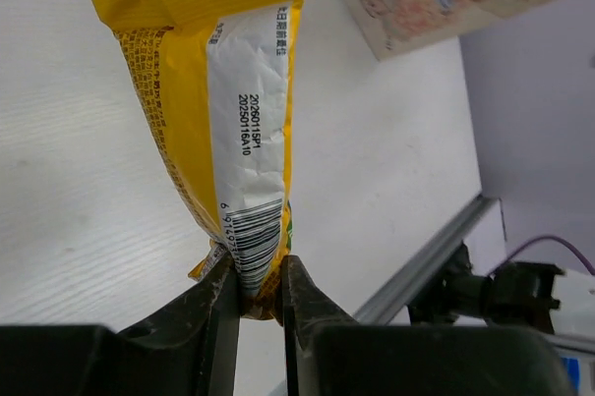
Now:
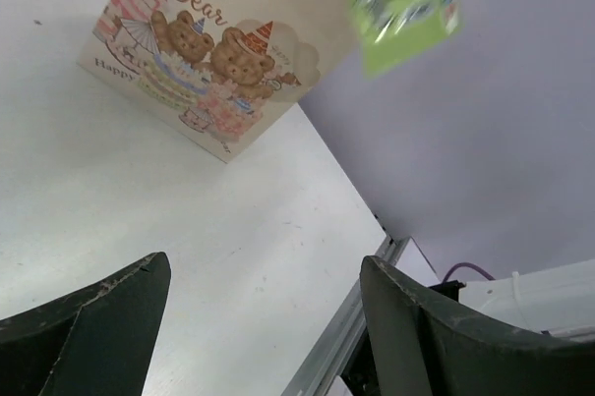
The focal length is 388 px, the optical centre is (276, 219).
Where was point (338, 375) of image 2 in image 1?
[406, 305]
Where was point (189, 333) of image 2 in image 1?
[305, 224]
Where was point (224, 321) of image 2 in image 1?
[334, 223]
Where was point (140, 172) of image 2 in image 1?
[303, 40]
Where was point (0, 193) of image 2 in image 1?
hidden
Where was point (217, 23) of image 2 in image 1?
out of view
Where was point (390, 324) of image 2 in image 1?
on the gripper
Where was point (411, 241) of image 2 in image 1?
[498, 203]
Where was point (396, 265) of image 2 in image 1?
[477, 222]
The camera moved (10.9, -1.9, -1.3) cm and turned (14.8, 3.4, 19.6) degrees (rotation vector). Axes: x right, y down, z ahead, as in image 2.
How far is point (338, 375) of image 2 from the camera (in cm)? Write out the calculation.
Same point in image 1: (406, 305)
Lens distortion: small
Without the rotation = (406, 305) rotated by (-14.8, -3.4, -19.6) degrees = (430, 364)
Parallax in x = 430 - 338 = 92 px
Pixels from centre = 430 - 276 = 154 px
Depth = (focal length * move right - pixels from centre * move ahead) / parallax = (388 * 10.9 - 154 * (-1.3)) / 92 = (4229.2 - (-200.2)) / 92 = 4429.4 / 92 = 48.1 cm
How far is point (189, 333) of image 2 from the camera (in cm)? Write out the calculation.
Same point in image 1: (305, 224)
Lens distortion: small
Without the rotation = (305, 224) rotated by (-14.8, -3.4, -19.6) degrees = (300, 318)
Parallax in x = 300 - 189 = 111 px
Pixels from centre = 300 - 276 = 24 px
Depth = (focal length * move right - pixels from centre * move ahead) / parallax = (388 * 10.9 - 24 * (-1.3)) / 111 = (4229.2 - (-31.2)) / 111 = 4260.4 / 111 = 38.4 cm
